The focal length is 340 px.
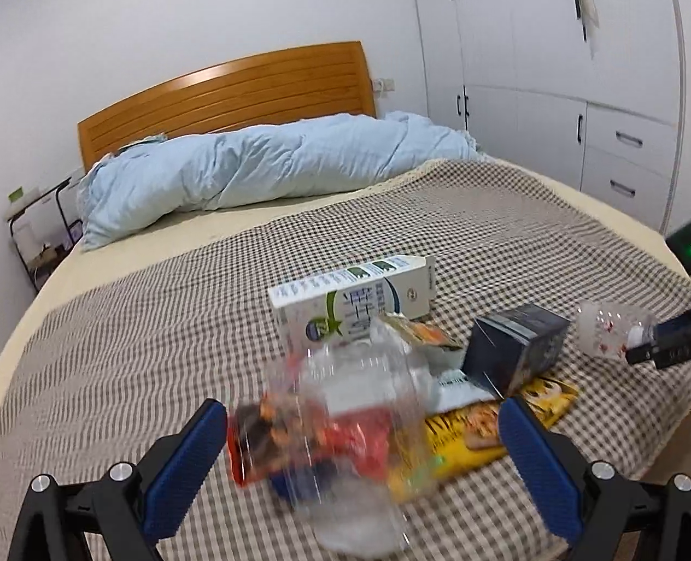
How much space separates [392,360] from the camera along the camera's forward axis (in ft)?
0.95

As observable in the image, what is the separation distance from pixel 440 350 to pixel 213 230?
0.77 metres

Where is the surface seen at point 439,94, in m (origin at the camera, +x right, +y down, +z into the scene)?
(0.604, -1.254, 1.933)

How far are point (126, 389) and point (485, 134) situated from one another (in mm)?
1977

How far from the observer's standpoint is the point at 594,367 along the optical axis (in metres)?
0.32

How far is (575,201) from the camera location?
731mm

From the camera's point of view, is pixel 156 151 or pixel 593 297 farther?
pixel 156 151

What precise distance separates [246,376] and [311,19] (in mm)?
2112

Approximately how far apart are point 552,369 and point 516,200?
558mm

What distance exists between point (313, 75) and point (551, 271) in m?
1.82

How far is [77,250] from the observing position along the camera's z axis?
1130mm

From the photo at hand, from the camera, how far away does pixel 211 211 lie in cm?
106.9

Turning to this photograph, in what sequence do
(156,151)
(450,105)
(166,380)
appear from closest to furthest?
1. (166,380)
2. (156,151)
3. (450,105)

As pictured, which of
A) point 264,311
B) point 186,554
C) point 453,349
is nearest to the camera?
point 186,554

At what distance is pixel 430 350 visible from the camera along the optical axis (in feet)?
1.08

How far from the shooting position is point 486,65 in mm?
1439

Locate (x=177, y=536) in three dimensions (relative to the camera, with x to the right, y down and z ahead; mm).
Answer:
(-168, 241, 223)

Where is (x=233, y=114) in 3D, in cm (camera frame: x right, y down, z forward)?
(-64.5, -95.4, 168.8)

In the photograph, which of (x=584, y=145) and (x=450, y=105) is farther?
(x=450, y=105)

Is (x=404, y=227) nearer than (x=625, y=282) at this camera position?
No

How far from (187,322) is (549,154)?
1.60 m

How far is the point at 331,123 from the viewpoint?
3.295 ft

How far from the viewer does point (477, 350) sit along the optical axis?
30.5 cm
